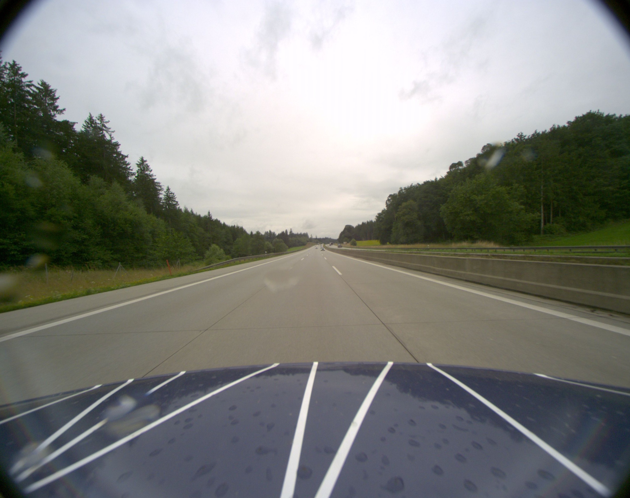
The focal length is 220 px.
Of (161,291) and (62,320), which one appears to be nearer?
(62,320)

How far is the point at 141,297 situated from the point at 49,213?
26.4 metres

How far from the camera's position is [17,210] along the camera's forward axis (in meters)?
19.9

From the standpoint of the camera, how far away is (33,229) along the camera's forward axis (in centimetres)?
2180

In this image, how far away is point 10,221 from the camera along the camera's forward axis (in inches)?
775

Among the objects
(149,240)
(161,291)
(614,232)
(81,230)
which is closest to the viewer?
(161,291)

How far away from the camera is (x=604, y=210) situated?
5474 cm

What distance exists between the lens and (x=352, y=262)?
2277 centimetres

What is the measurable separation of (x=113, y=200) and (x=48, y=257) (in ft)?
45.2

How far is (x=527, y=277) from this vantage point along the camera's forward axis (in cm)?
670

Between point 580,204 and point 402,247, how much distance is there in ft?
151

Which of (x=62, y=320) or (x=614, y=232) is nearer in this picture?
(x=62, y=320)

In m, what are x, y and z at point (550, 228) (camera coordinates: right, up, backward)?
(61.86, 5.92, -58.53)

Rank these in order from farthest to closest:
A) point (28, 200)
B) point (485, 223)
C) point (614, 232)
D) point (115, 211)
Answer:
point (614, 232), point (485, 223), point (115, 211), point (28, 200)

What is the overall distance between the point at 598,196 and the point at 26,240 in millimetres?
106854

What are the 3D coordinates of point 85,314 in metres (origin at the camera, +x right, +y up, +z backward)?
(-6.64, -1.81, -6.38)

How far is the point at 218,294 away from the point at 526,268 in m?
10.5

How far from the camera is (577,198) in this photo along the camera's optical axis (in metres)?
57.2

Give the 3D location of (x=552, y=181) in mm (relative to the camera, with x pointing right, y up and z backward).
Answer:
(61218, 18237, -57324)

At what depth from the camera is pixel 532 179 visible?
53.5 meters

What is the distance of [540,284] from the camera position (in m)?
6.29

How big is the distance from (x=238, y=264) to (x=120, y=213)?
2213cm

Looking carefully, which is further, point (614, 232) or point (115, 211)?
point (614, 232)
